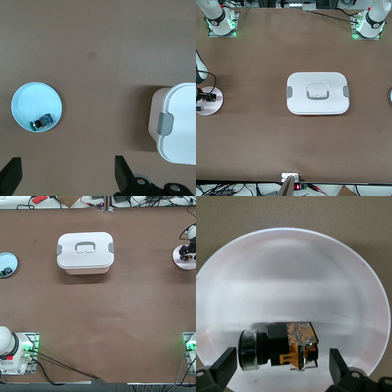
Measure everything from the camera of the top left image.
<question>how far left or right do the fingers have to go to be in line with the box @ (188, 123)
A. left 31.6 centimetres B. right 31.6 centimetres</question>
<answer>B</answer>
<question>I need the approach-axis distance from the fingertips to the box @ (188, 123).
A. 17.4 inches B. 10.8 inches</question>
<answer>B</answer>
